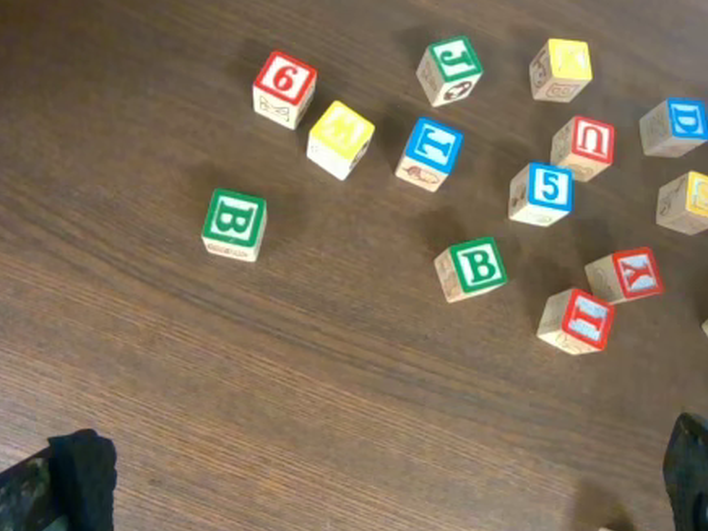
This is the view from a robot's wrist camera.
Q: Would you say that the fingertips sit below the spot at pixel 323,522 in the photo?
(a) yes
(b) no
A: (b)
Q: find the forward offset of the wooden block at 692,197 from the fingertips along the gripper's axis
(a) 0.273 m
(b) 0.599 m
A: (a)
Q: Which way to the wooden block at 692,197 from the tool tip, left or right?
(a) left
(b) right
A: (b)
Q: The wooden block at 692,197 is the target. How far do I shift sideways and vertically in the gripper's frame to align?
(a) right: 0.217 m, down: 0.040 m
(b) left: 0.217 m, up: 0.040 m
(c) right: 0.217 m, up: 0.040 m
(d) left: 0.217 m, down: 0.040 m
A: (a)
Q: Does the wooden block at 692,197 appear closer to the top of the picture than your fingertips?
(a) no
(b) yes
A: (b)
